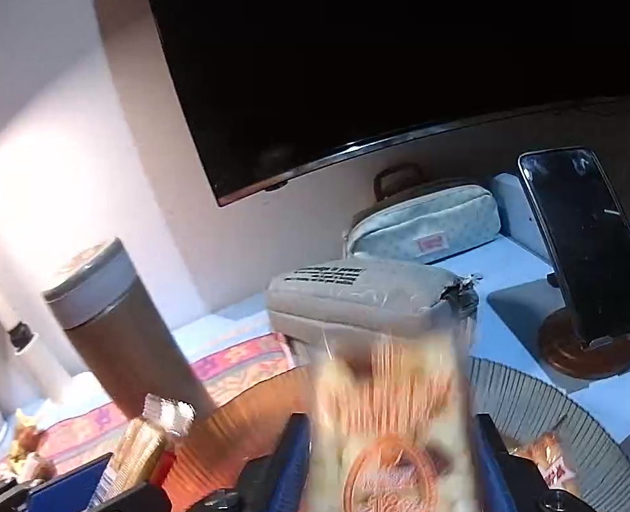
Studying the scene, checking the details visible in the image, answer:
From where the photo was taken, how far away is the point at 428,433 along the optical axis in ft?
0.305

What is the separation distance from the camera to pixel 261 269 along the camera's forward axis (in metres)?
0.554

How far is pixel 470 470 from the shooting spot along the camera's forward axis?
0.085 metres

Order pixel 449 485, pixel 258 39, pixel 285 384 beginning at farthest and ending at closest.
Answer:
pixel 258 39
pixel 285 384
pixel 449 485

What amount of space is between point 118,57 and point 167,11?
0.137 metres

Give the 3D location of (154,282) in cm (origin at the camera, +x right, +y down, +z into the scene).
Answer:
(-22.9, 3.0, 53.2)

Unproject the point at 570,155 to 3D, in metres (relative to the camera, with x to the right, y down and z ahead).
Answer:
(0.208, -0.094, 0.277)

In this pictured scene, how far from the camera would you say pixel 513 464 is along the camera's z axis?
0.076 meters

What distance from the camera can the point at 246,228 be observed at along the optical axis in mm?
528

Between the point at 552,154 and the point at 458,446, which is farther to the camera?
the point at 552,154

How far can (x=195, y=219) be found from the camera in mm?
512

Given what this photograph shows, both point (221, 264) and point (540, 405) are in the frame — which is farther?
point (221, 264)

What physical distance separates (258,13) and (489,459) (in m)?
0.400

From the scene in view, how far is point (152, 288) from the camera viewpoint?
21.04 inches

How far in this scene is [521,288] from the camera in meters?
0.380

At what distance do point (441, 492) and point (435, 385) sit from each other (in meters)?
0.031

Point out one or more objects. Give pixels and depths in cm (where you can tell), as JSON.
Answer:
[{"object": "stand", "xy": [582, 354]}, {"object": "dark monitor", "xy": [421, 18], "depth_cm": 36.3}]

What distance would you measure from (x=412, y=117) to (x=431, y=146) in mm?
127
